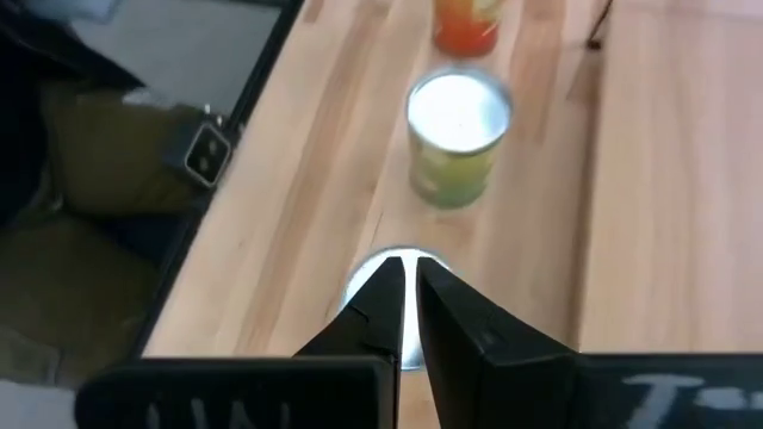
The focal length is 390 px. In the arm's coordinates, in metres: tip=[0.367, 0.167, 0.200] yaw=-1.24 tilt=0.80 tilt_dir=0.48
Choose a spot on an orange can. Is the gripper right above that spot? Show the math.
Orange can: pixel (467, 45)
Spot straight below the gripper: (432, 348)
Gap right in the image ≈ 0.047 m
Gap up in the image ≈ 0.263 m
Image right, in the arm's axes = (cos(yaw), sin(yaw)) = (cos(-1.24), sin(-1.24)) = (0.325, -0.946)
Image up, in the arm's axes = (-sin(yaw), cos(yaw)) = (0.946, 0.325)
Move = gap right · image right + gap up · image up = 0.047 · (0.325, -0.946) + 0.263 · (0.946, 0.325) = (0.264, 0.041) m
Goal = tip + move = (0.367, 0.167) + (0.264, 0.041) = (0.631, 0.208) m
Length of the move = √(0.264² + 0.041²) = 0.267 m
Lined up (within 0.02 m)? 0.267 ≥ 0.02, so no
